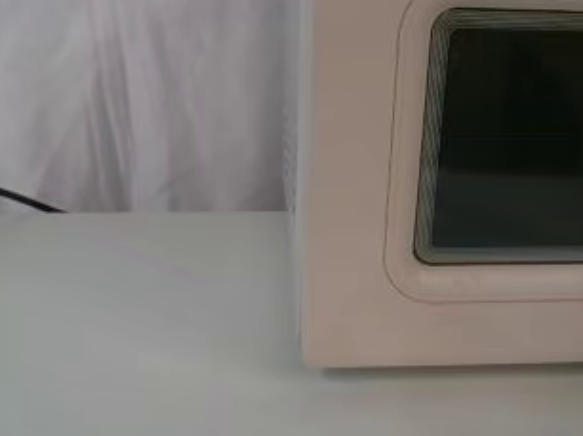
<question>What's the camera's distance to pixel (x=277, y=29)?</question>
<answer>approx. 25.3 in</answer>
<question>What distance separates pixel (x=412, y=421) from pixel (x=309, y=82)?</question>
<answer>approx. 6.8 in</answer>
<question>Q: distance between pixel (x=124, y=431) and pixel (x=416, y=408)?</question>
<answer>approx. 5.6 in</answer>
<question>Next, the distance between pixel (x=429, y=204) and pixel (x=277, y=29).</question>
<answer>approx. 13.0 in</answer>
